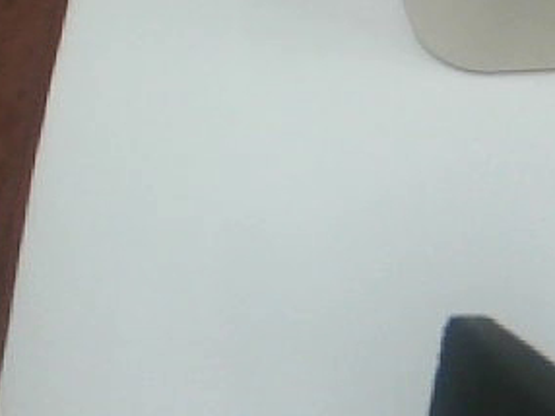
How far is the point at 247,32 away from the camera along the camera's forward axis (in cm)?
38.7

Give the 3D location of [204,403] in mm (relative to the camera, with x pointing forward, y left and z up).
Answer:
(295, 22, -58)

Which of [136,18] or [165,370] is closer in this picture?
[165,370]

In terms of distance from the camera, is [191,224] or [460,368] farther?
[191,224]

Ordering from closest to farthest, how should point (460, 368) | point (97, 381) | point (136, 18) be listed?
point (460, 368) < point (97, 381) < point (136, 18)

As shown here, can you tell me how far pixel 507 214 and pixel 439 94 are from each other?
5.6cm

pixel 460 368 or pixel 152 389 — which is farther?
pixel 152 389

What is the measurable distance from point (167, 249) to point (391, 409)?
8.6 centimetres

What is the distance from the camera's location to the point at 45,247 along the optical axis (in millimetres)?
319

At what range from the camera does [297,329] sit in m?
0.31

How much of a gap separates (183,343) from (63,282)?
0.145ft

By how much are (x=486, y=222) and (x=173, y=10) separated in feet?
0.48

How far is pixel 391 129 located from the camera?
1.196ft

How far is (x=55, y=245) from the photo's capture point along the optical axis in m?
0.32

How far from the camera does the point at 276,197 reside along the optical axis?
0.34 metres

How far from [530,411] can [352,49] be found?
300mm

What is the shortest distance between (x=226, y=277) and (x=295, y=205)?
3.9cm

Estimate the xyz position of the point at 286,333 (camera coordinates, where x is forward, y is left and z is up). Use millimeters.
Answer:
(312, -2, -39)

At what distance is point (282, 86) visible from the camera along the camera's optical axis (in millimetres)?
372

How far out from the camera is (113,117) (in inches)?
13.94

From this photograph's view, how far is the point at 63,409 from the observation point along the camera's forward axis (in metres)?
0.29

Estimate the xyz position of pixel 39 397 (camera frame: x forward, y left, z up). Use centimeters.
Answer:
(28.9, 7.1, -5.7)

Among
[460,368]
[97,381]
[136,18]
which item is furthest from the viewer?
[136,18]
